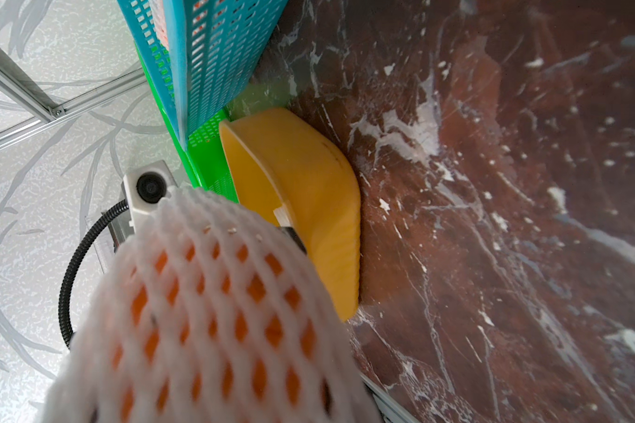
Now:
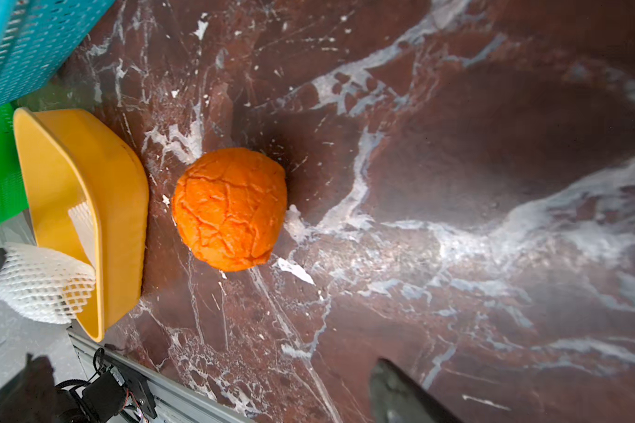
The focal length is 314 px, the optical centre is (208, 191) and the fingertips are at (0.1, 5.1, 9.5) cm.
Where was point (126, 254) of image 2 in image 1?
[337, 265]
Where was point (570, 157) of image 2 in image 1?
out of view
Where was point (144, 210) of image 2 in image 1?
[355, 216]
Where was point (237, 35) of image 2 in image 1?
out of view
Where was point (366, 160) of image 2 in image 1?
out of view
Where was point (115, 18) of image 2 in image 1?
out of view
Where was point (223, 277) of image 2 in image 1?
[487, 322]
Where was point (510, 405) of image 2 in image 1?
out of view
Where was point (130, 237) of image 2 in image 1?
[340, 247]
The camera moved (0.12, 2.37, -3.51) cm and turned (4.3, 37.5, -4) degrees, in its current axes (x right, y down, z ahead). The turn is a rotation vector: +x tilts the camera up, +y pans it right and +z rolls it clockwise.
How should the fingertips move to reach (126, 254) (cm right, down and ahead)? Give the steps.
Same point in image 1: (337, 265)
Lens distortion: small
Corrected for the turn = (337, 265) rotated by (-4.3, -37.5, 4) degrees = (117, 289)
Shift in y = 289 - 254 = 35 px
Pixels from centre = 289 - 191 = 98 px
Depth = (focal length * move down - pixels from centre * move ahead) / shift = (314 * 2.37 - 98 * (-3.51)) / 35 = (744.18 - (-343.98)) / 35 = 1088.16 / 35 = 31.1 cm
Right of the camera ≈ -8.1 cm
Down from the camera ≈ 5.8 cm
Offset = (right, down, depth) - fingertips = (-8.1, 5.8, 31.1) - (0.1, 5.1, 9.5) = (-8.2, 0.7, 21.6) cm
Between the fingers? no
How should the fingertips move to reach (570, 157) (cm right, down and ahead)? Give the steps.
Same point in image 1: out of view, so can't triangulate
Depth by eye ≈ 10.7 cm
Right of the camera = (x - centre x) * depth / focal length = (570 - 208) * 10.7 / 314 = 12.3 cm
Down from the camera = (y - centre y) * depth / focal length = (157 - 191) * 10.7 / 314 = -1.2 cm
Offset = (right, down, depth) - fingertips = (12.3, -1.2, 10.7) - (0.1, 5.1, 9.5) = (12.2, -6.3, 1.2) cm
Between the fingers? no
